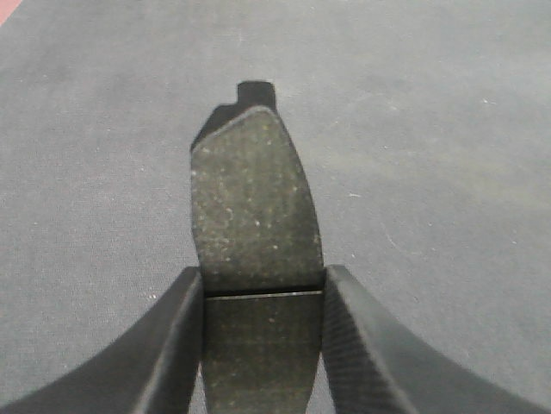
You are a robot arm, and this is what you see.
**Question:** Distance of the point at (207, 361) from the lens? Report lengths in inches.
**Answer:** 4.8 inches, roughly.

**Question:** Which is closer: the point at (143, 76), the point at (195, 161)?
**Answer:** Looks like the point at (195, 161).

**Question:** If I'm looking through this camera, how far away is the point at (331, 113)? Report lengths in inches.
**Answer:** About 20.0 inches.

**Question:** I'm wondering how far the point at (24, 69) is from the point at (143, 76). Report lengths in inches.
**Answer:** ~6.0 inches

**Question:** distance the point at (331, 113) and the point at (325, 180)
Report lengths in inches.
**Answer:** Estimated: 4.6 inches.

